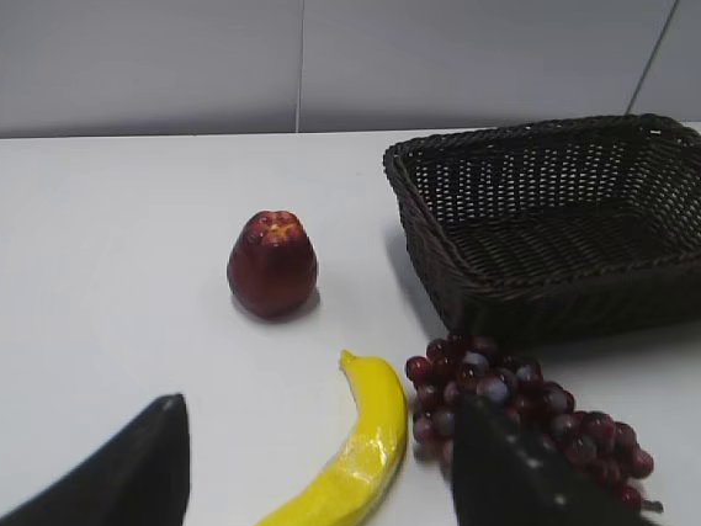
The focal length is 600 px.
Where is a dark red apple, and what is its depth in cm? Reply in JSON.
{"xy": [272, 261], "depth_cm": 45.8}
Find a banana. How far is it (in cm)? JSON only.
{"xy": [332, 487], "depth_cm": 36.5}
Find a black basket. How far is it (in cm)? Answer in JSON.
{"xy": [553, 216], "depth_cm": 57.6}
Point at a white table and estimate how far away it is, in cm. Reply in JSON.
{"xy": [74, 272], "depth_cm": 52.9}
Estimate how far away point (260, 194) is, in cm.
62.3
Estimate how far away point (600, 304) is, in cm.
42.9
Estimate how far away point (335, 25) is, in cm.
64.4
